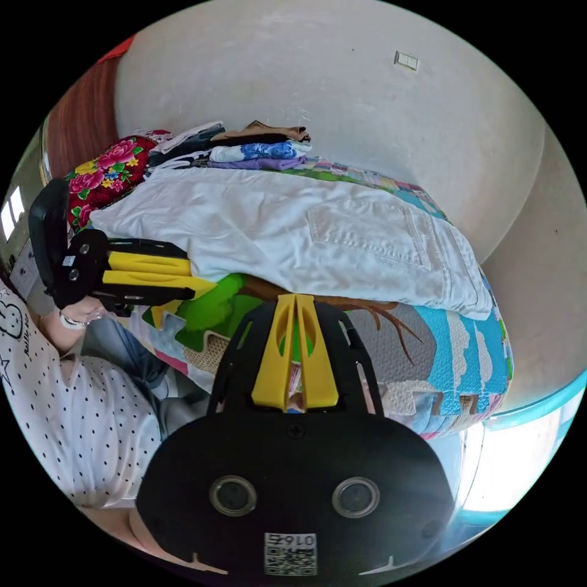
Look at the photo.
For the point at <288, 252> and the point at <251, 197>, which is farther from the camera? It's the point at <251, 197>.
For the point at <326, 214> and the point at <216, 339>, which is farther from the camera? It's the point at <326, 214>.
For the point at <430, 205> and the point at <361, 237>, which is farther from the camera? It's the point at <430, 205>.
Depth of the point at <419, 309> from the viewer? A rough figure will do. Around 27 cm.
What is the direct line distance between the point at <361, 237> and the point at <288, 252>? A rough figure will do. Straight line: 17 cm.
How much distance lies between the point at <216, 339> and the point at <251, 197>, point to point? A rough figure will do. roughly 40 cm
